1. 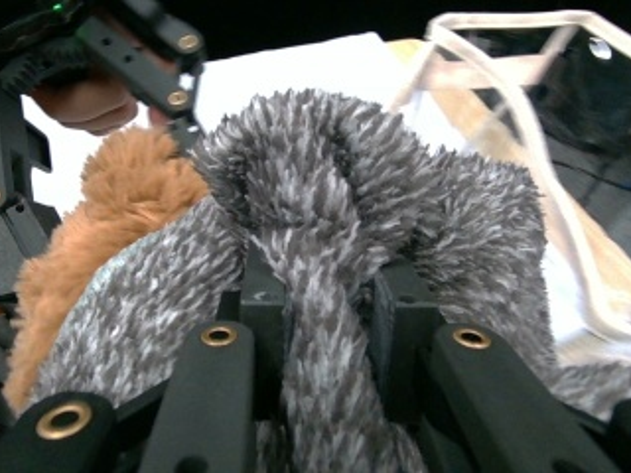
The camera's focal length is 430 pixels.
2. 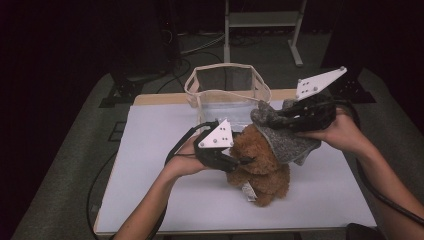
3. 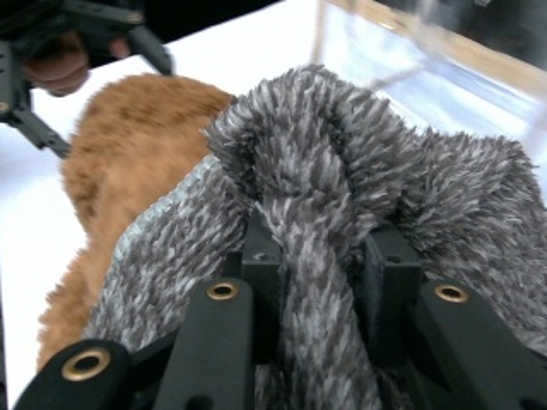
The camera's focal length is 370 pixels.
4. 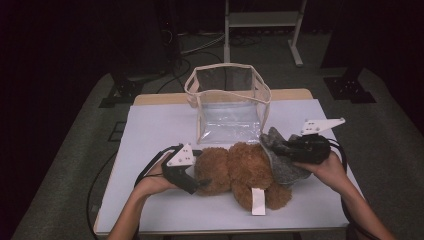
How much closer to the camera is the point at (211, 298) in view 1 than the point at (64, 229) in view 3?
230 mm
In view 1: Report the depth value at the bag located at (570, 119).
about 431 mm
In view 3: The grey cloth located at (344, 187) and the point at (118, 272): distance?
about 58 mm
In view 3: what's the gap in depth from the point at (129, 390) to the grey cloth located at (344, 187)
about 27 mm
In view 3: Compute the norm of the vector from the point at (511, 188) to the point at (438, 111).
about 305 mm
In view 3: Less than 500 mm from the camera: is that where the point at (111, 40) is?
yep
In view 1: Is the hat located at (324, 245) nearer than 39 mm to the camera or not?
nope
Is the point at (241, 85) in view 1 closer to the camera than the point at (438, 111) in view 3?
nope
